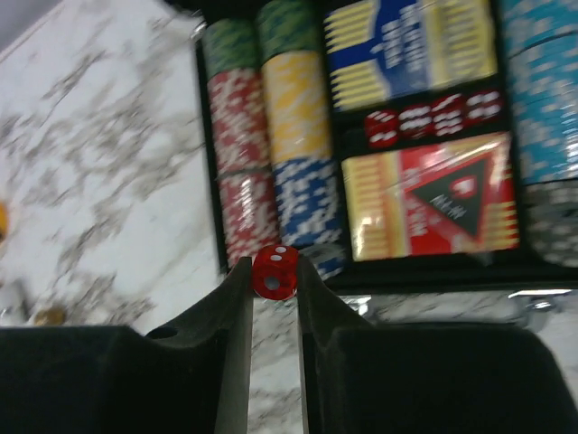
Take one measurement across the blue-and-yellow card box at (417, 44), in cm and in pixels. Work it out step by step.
Physical size ≈ 9.4 cm
Edges: (329, 59), (492, 32)
Size in the image = √((492 − 329)² + (59 − 32)²) = 165 px
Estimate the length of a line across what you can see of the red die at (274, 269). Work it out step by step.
Physical size ≈ 2.4 cm
Edges: (272, 299), (276, 245)
Size in the image = √((276 − 272)² + (299 − 245)²) = 54 px
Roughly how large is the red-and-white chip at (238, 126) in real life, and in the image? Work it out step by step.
Physical size ≈ 6.8 cm
Edges: (232, 69), (244, 168)
Size in the image = √((244 − 232)² + (168 − 69)²) = 100 px
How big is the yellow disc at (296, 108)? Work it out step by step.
Physical size ≈ 6.6 cm
Edges: (291, 53), (302, 156)
Size in the image = √((302 − 291)² + (156 − 53)²) = 104 px
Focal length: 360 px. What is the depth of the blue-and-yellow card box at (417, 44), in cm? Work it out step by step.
Distance from the camera = focal length × physical size ÷ size in the image = 360 × 9.4 ÷ 165 = 20.5 cm
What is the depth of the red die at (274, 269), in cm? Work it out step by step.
Distance from the camera = focal length × physical size ÷ size in the image = 360 × 2.4 ÷ 54 = 16.0 cm
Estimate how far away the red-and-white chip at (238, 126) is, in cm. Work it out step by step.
Distance from the camera = focal length × physical size ÷ size in the image = 360 × 6.8 ÷ 100 = 24.5 cm
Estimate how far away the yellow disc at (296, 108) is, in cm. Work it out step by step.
Distance from the camera = focal length × physical size ÷ size in the image = 360 × 6.6 ÷ 104 = 22.8 cm
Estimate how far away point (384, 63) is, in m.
0.217
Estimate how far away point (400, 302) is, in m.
0.245
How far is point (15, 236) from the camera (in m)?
0.411
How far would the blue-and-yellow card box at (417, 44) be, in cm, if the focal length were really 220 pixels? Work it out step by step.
Distance from the camera = focal length × physical size ÷ size in the image = 220 × 9.4 ÷ 165 = 12.5 cm
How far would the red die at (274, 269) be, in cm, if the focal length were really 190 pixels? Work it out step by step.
Distance from the camera = focal length × physical size ÷ size in the image = 190 × 2.4 ÷ 54 = 8.4 cm
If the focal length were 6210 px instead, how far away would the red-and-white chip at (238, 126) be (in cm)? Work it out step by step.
Distance from the camera = focal length × physical size ÷ size in the image = 6210 × 6.8 ÷ 100 = 422.3 cm
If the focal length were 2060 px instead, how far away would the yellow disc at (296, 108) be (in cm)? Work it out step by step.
Distance from the camera = focal length × physical size ÷ size in the image = 2060 × 6.6 ÷ 104 = 130.7 cm
